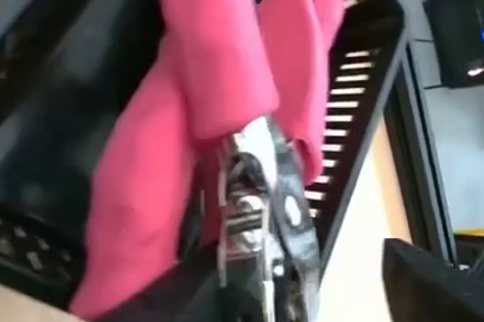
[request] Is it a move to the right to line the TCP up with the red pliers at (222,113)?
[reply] No.
